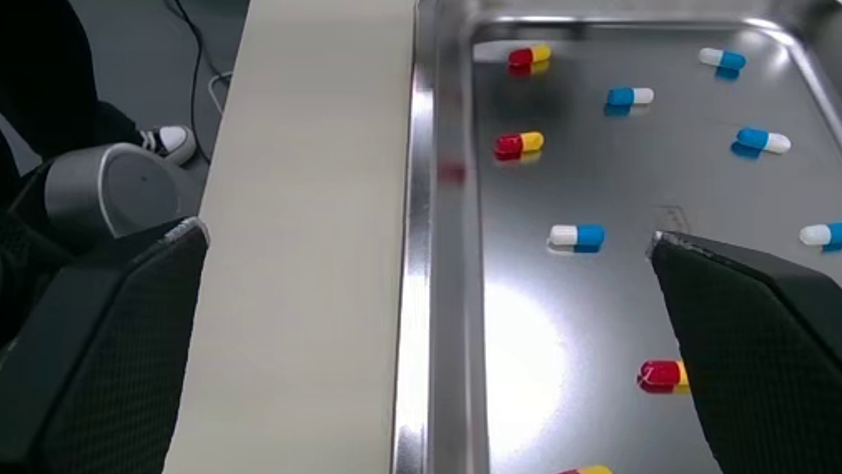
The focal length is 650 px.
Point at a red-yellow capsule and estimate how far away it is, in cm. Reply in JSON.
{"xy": [526, 62], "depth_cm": 31.0}
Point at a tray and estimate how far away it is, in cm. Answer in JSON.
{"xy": [526, 338], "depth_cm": 22.3}
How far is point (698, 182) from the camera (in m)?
0.26
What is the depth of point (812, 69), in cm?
30.0
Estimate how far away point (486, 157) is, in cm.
27.7
